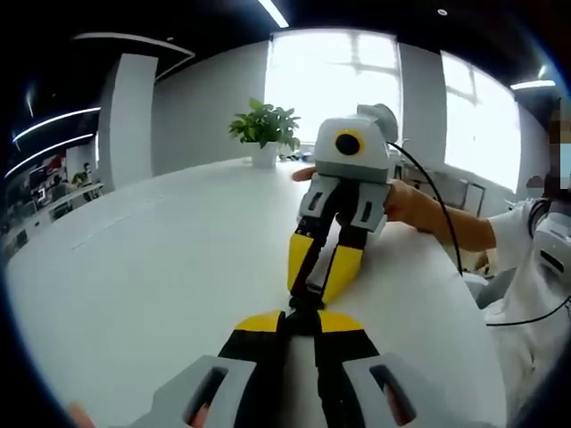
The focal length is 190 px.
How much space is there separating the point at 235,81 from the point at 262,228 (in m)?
2.78

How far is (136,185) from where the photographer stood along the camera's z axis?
626 millimetres

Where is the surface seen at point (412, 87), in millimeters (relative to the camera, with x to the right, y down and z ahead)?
(1448, -1655, 1480)

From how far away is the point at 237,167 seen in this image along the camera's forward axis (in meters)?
0.91

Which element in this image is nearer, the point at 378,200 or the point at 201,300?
the point at 201,300

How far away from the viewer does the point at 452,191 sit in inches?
68.16

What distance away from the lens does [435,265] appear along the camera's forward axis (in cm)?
17.6

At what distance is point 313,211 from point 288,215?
135mm

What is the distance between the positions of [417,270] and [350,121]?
167 millimetres

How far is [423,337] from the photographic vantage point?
95 millimetres

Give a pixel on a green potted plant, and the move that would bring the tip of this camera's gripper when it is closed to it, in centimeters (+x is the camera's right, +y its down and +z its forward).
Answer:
(264, 127), offset (-14.0, -53.2, 71.4)

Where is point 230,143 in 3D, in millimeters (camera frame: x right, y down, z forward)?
(-886, -1148, 2388)

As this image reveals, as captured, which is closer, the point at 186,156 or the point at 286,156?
the point at 286,156

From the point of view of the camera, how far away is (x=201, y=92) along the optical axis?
209.7 centimetres

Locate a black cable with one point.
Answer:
(443, 207)

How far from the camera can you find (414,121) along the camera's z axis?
1.67 m

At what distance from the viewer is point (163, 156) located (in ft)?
8.39

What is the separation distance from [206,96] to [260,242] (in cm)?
298.7

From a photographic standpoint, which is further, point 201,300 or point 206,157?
point 206,157

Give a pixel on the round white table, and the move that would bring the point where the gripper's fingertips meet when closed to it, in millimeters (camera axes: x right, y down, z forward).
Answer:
(152, 267), offset (-151, -3, 35)
